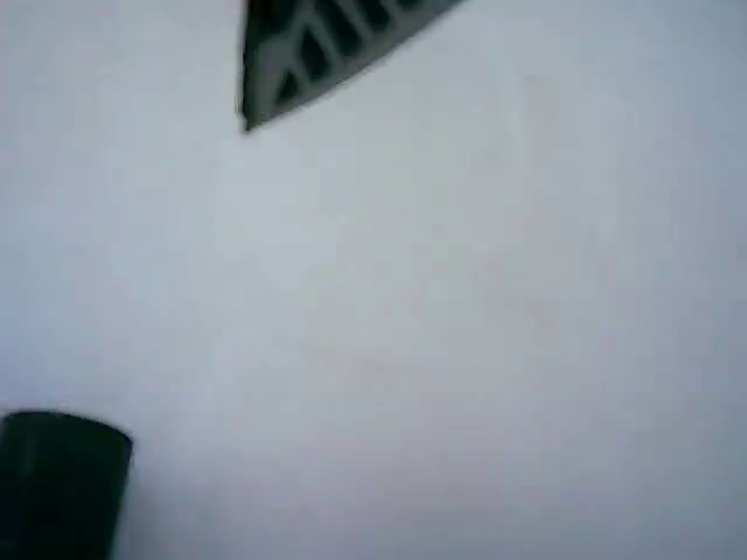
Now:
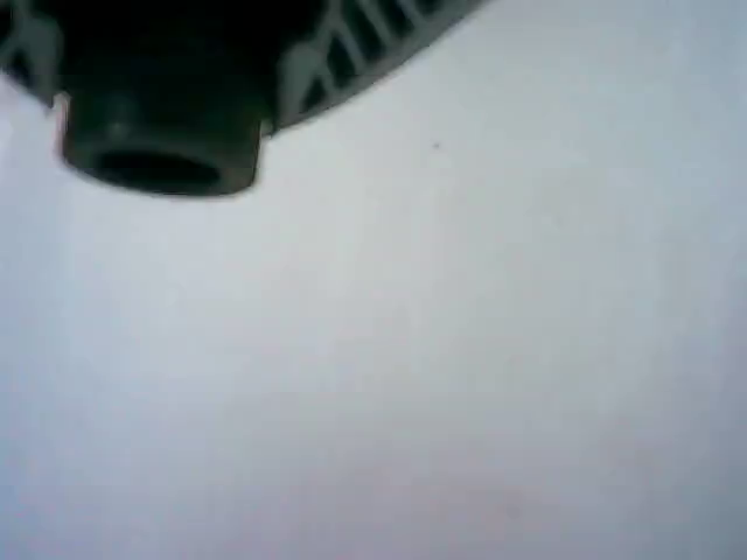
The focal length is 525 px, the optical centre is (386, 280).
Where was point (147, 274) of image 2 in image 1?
[195, 318]
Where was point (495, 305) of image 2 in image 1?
[601, 336]
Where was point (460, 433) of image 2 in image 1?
[554, 463]
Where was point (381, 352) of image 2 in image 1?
[466, 389]
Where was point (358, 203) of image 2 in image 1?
[435, 228]
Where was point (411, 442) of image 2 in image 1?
[501, 472]
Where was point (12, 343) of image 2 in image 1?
[61, 393]
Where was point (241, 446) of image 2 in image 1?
[320, 480]
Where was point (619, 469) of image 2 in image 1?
[723, 489]
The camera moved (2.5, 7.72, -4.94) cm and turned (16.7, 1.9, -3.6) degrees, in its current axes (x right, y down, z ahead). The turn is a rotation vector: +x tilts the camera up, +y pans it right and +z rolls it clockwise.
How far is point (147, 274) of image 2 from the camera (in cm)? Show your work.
Match in image 1: (195, 318)
Lens distortion: small
With the camera's turn undone = (195, 318) rotated by (-16.7, -1.9, 3.6) degrees = (155, 467)
Shift in y = 467 - 274 = 193 px
Pixels from centre = 467 - 280 = 187 px
Depth = (focal length * move down - pixels from centre * move ahead) / shift = (525 * 7.72 - 187 * (-4.94)) / 193 = (4053 - (-923.78)) / 193 = 4976.78 / 193 = 25.8 cm
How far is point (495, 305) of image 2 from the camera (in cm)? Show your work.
Match in image 1: (601, 336)
Lens distortion: small
With the camera's turn undone = (601, 336) rotated by (-16.7, -1.9, 3.6) degrees = (588, 513)
Shift in y = 513 - 305 = 208 px
Pixels from centre = 513 - 280 = 233 px
Depth = (focal length * move down - pixels from centre * move ahead) / shift = (525 * 7.72 - 233 * (-4.94)) / 208 = (4053 - (-1151.02)) / 208 = 5204.02 / 208 = 25.0 cm
